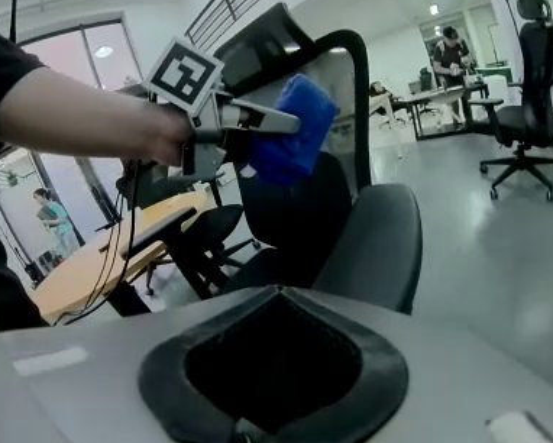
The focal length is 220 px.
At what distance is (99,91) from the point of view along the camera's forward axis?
16.1cm

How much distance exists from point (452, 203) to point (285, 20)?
5.066ft

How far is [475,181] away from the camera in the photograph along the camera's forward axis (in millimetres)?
1293

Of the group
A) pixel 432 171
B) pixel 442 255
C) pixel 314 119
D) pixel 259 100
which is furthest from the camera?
pixel 432 171

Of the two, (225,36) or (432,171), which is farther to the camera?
(225,36)

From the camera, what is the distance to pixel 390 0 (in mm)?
2428

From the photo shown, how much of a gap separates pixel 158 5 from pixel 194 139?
19.349ft

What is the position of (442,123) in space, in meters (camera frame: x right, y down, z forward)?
(2.381, -1.301, 2.434)

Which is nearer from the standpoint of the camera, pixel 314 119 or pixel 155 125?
pixel 155 125

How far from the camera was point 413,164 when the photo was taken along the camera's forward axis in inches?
78.04

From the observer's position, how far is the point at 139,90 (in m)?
3.606

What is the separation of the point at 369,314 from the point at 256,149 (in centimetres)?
24.1

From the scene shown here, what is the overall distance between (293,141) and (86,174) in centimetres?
480.4

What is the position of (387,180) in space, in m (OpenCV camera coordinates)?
(1.069, -0.371, 1.935)

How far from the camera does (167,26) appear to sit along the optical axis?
331.0 cm

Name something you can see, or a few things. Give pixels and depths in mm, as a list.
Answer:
- grey armrest (377, 236): 197 mm
- blue cloth (288, 141): 273 mm

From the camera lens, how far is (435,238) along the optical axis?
112.2 centimetres

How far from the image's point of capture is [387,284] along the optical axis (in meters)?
0.148
